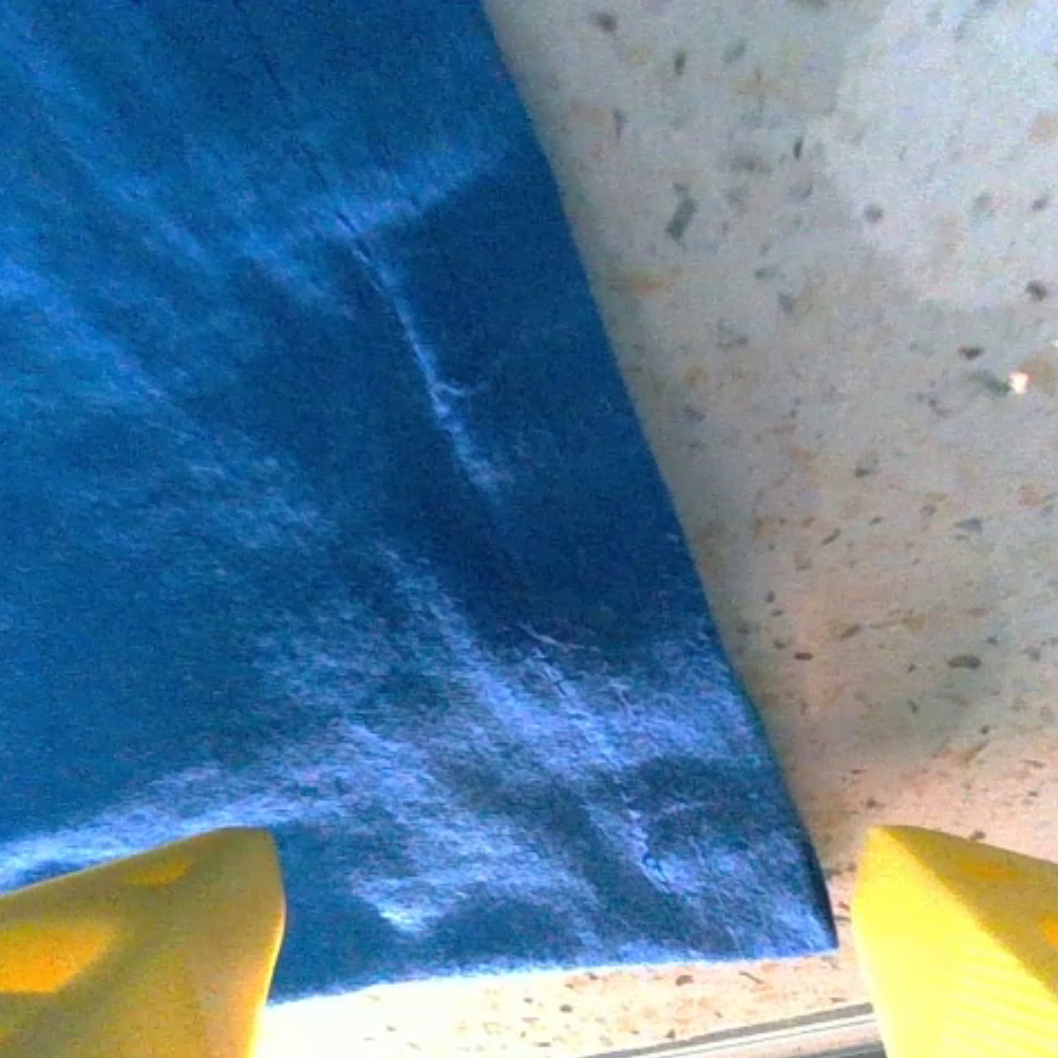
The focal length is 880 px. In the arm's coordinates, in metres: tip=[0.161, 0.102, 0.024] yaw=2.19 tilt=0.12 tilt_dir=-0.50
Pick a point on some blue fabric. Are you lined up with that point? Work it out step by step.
Blue fabric: at (253, 508)
Going straight down, the gripper lands at: (579, 765)
Gap right in the image ≈ -0.035 m
Gap up in the image ≈ 0.034 m
Image right, in the arm's axes = (cos(yaw), sin(yaw)) = (cos(2.19), sin(2.19)) = (-0.580, 0.814)
Image up, in the arm's axes = (-sin(yaw), cos(yaw)) = (-0.814, -0.580)
Move = gap right × image right + gap up × image up = -0.035 × (-0.580, 0.814) + 0.034 × (-0.814, -0.580) = (-0.007, -0.048) m
New position = tip + move = (0.161, 0.102) + (-0.007, -0.048) = (0.154, 0.054) m
Distance to move = √((-0.007)² + (-0.048)²) = 0.049 m
Lined up (within 0.02 m)? 0.049 ≥ 0.02, so no
